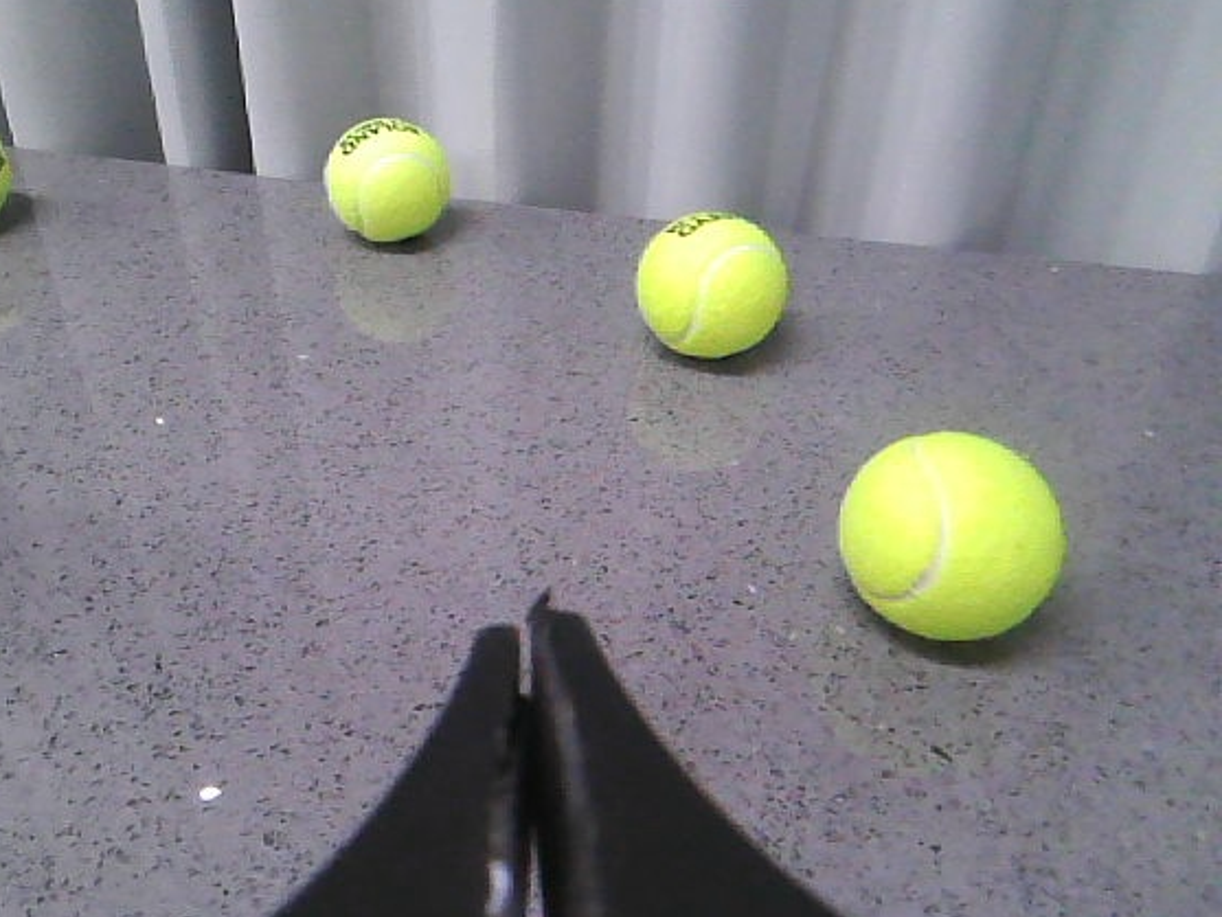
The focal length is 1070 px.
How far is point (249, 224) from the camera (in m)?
0.631
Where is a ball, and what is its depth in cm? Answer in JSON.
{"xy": [951, 529], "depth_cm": 32.3}
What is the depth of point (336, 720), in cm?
32.1
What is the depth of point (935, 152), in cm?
58.4
